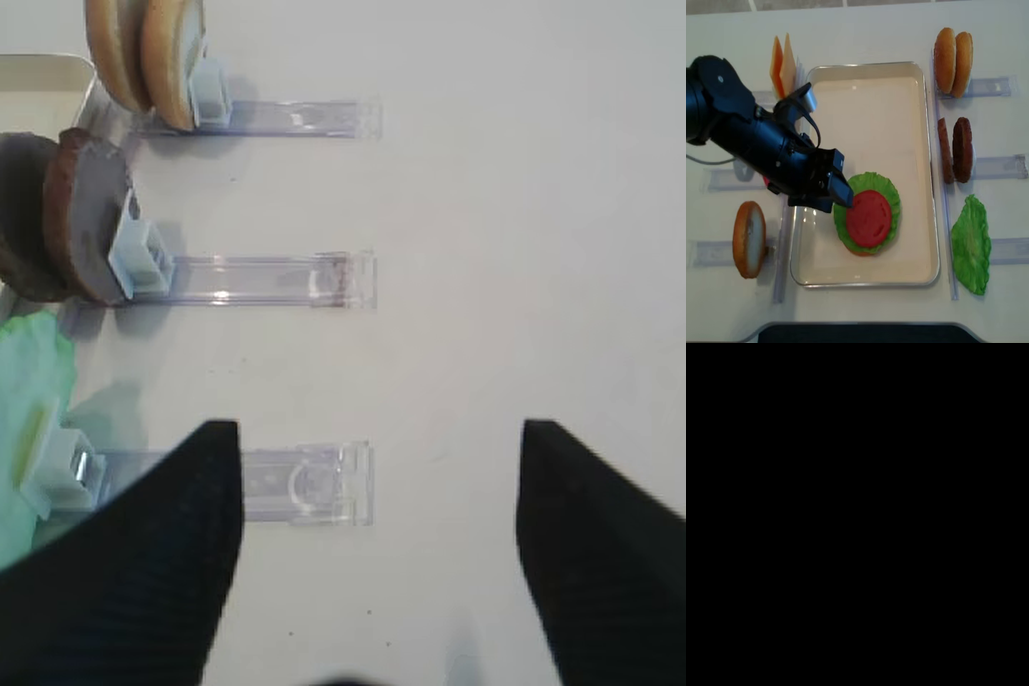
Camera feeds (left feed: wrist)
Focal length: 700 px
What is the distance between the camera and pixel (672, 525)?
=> 8.3 centimeters
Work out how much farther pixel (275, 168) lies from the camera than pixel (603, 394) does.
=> 9.4 centimeters
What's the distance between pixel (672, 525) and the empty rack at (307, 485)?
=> 23.7 centimeters
